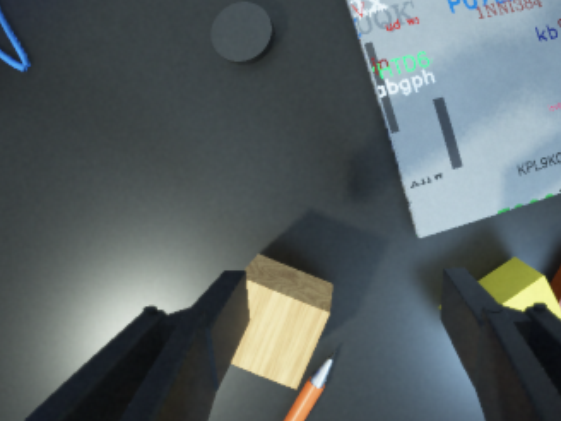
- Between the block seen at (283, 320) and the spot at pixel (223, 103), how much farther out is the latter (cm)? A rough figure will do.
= 4
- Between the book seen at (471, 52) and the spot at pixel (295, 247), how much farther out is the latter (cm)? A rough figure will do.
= 4
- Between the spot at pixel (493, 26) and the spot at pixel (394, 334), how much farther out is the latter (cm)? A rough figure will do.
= 4
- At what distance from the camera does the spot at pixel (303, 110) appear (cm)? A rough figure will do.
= 23
